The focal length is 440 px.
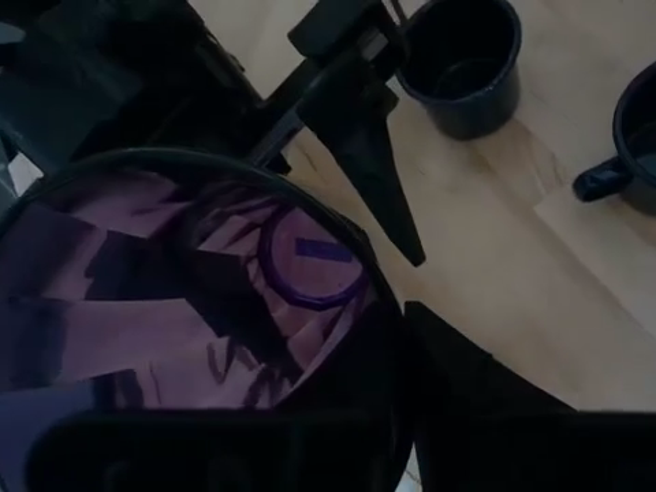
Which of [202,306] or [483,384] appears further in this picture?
[202,306]

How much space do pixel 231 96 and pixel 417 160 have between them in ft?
0.94

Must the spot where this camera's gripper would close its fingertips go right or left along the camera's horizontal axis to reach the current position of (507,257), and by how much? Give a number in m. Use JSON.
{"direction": "right", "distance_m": 0.141}

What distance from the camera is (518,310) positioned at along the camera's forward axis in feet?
1.21

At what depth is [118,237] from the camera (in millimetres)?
126

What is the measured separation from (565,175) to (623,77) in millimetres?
99

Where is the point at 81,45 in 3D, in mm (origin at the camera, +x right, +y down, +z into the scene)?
(-73, -60, 138)

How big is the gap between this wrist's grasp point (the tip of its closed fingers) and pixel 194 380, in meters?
0.07

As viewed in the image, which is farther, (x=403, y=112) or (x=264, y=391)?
(x=403, y=112)

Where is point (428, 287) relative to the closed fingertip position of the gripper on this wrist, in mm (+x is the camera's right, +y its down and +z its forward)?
(76, 19, 301)

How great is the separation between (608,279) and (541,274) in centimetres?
5.1

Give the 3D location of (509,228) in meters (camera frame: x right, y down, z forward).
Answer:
(0.162, -0.015, 0.384)

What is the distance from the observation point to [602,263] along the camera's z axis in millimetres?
344

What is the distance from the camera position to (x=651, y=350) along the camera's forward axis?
0.32 metres

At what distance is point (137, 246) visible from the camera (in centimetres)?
12.9

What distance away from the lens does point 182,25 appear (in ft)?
0.51

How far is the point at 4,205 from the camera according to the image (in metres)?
2.35

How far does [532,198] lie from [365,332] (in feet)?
1.14

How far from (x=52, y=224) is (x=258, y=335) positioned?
6.2 centimetres

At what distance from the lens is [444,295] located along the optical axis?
0.40 m

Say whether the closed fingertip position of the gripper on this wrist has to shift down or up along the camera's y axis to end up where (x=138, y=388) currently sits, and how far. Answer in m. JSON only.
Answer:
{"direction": "down", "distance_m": 0.021}

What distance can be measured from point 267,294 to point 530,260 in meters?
0.30

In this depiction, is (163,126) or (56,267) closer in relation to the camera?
(56,267)

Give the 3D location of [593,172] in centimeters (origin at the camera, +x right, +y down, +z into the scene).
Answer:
(19.1, -5.3, 30.3)

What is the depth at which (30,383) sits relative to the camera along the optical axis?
0.12m

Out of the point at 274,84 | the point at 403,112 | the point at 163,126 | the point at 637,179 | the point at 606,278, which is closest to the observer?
the point at 163,126

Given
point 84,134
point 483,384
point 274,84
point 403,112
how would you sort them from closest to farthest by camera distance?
point 483,384, point 84,134, point 403,112, point 274,84
